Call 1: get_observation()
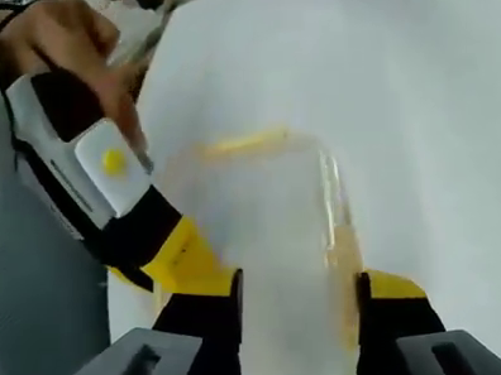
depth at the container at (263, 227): 21.2 centimeters.
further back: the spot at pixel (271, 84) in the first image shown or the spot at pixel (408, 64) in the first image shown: The spot at pixel (271, 84) in the first image shown.
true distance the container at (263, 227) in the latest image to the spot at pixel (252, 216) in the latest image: 1.4 centimeters.
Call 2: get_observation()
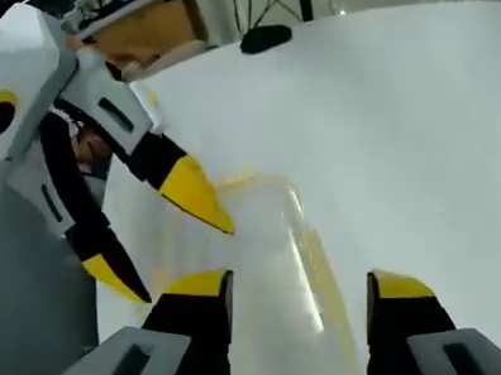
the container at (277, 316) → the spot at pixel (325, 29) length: 47.8 centimeters.
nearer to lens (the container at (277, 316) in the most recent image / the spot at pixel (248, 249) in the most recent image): The container at (277, 316) in the most recent image.
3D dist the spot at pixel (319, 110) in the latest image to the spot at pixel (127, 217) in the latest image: 27.8 centimeters.
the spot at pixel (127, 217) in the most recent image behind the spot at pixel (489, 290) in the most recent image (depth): 16.6 centimeters.
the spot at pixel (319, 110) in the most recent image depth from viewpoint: 31.5 centimeters.
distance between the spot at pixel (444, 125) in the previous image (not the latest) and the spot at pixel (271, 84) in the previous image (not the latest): 17.2 centimeters.
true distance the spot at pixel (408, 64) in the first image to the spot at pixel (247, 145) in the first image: 17.4 centimeters.
